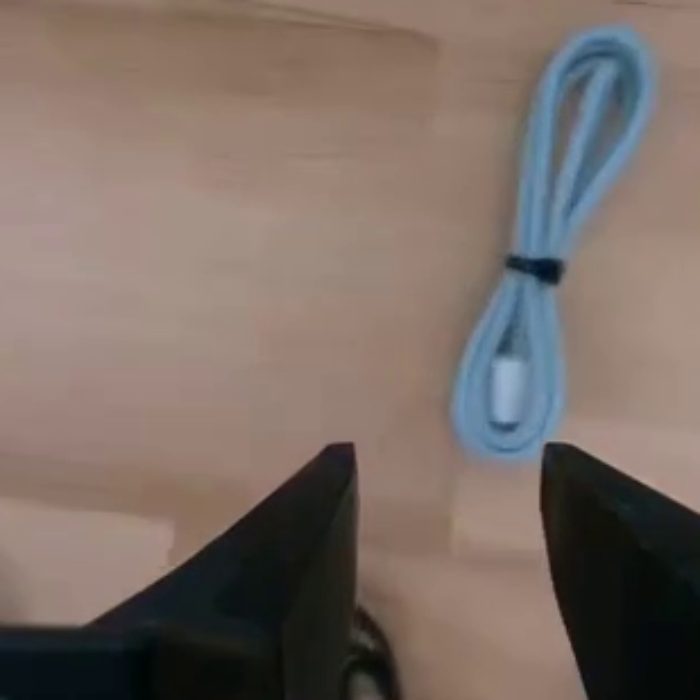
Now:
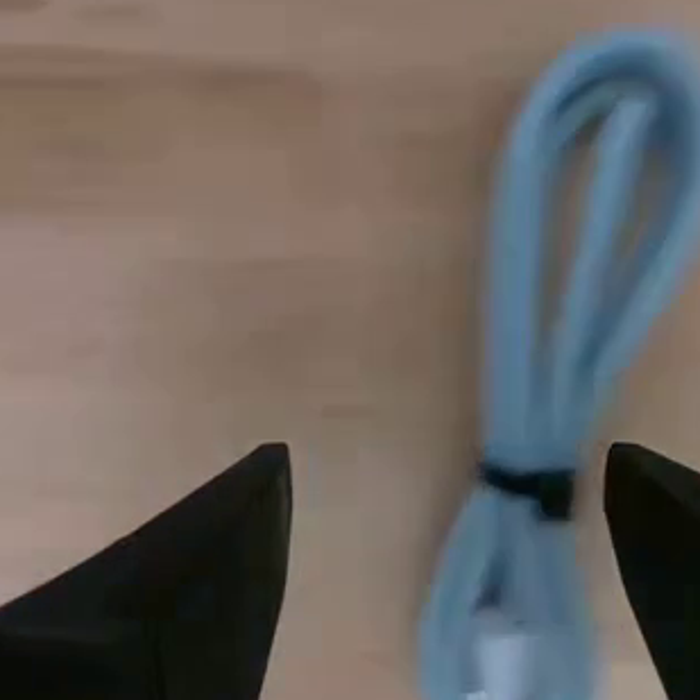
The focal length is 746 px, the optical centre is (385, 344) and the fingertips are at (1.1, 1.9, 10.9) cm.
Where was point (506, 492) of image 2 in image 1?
[521, 273]
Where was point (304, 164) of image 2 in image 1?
[421, 90]
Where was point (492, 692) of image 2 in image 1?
[500, 402]
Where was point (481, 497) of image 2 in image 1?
[506, 278]
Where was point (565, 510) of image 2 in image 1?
[555, 281]
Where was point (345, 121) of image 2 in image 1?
[447, 67]
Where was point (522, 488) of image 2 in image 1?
[530, 270]
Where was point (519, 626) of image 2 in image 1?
[519, 352]
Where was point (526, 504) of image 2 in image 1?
[533, 279]
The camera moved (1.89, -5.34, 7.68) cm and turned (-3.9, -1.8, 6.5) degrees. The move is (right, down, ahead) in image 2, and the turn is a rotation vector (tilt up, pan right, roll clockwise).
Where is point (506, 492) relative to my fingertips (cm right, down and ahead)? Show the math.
Match in image 1: (521, 273)
Lens distortion: small
With the camera's turn undone = (521, 273) rotated by (3.9, 1.8, -6.5) degrees = (535, 204)
Parallax in y = 204 - 492 = -288 px
Pixels from centre = 204 - 344 = -140 px
Depth = (focal length × move down - pixels from centre × move ahead) / parallax = (746 × (-5.34) - (-140) × 7.68) / (-288) = (-3983.64 - (-1075.2)) / (-288) = -2908.44 / (-288) = 10.1 cm
Right of the camera = (x - centre x) × depth / focal length = (506 - 385) × 10.1 / 746 = 1.6 cm
Down from the camera = (y - centre y) × depth / focal length = (492 - 344) × 10.1 / 746 = 2.0 cm
From the fingertips = (right, down, depth) - fingertips = (1.6, 2.0, 10.1) - (1.1, 1.9, 10.9) = (0.5, 0.1, -0.8) cm
If I closed now, would that point be between the fingertips? yes
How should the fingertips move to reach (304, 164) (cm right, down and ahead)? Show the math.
Match in image 1: (421, 90)
Lens distortion: small
With the camera's turn undone = (421, 90) rotated by (3.9, 1.8, -6.5) degrees = (413, 28)
Parallax in y = 28 - 164 = -136 px
Pixels from centre = 28 - 344 = -316 px
Depth = (focal length × move down - pixels from centre × move ahead) / parallax = (746 × (-5.34) - (-316) × 7.68) / (-136) = (-3983.64 - (-2426.88)) / (-136) = -1556.76 / (-136) = 11.4 cm
Right of the camera = (x - centre x) × depth / focal length = (304 - 385) × 11.4 / 746 = -1.2 cm
Down from the camera = (y - centre y) × depth / focal length = (164 - 344) × 11.4 / 746 = -2.8 cm
From the fingertips = (right, down, depth) - fingertips = (-1.2, -2.8, 11.4) - (1.1, 1.9, 10.9) = (-2.3, -4.7, 0.5) cm
If I closed now, would that point be between the fingertips? no
